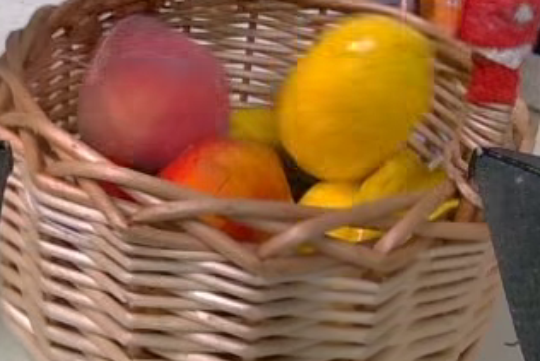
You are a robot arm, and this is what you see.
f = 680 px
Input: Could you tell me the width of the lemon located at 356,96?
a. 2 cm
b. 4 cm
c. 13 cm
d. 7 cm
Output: d. 7 cm
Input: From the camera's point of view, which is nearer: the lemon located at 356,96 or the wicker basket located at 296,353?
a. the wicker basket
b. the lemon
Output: a. the wicker basket
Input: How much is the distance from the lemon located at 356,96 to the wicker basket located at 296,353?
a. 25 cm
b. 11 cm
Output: b. 11 cm
